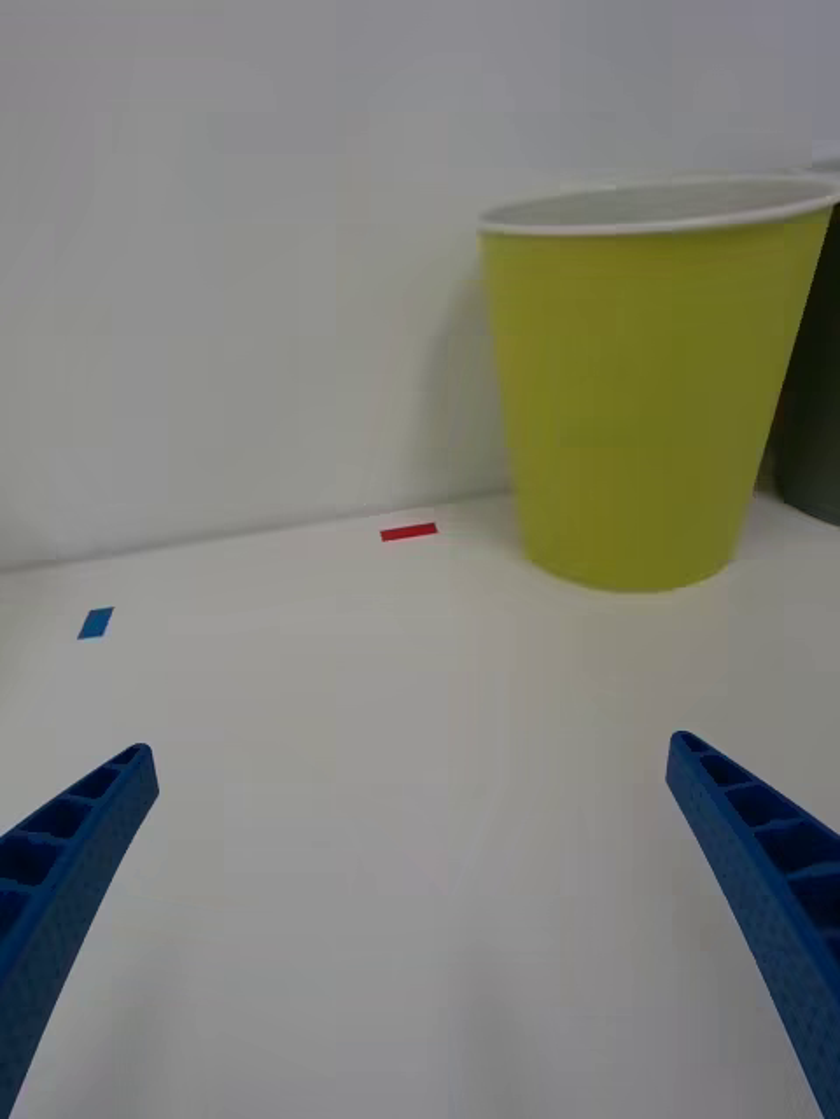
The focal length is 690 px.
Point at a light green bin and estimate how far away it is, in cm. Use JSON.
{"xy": [641, 385], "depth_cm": 37.6}
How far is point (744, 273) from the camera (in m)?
0.336
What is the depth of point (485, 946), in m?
0.274
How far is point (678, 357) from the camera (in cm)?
36.3
